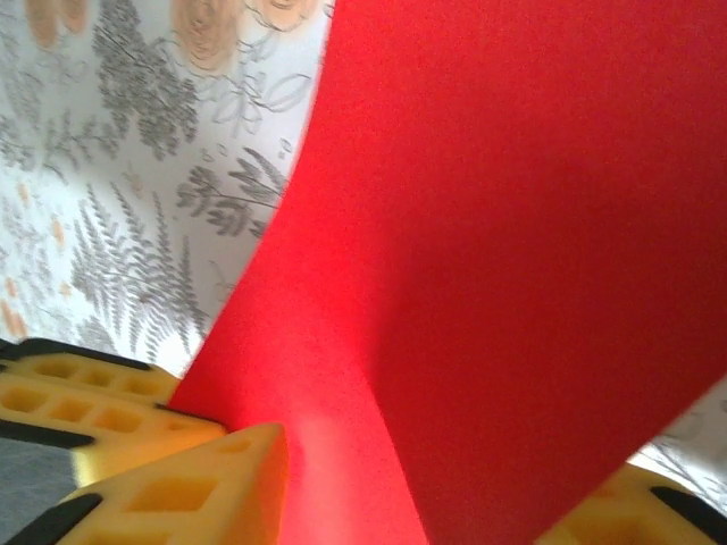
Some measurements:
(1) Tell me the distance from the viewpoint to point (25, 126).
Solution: ~281mm.
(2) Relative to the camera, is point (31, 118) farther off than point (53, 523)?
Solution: Yes.
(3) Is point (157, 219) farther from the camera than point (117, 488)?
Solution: Yes.
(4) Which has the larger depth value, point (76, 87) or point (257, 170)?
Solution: Point (76, 87).
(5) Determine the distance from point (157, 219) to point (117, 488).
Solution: ~162mm.
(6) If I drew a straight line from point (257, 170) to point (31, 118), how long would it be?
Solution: ~218mm.
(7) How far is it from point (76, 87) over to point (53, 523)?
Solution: ~236mm.
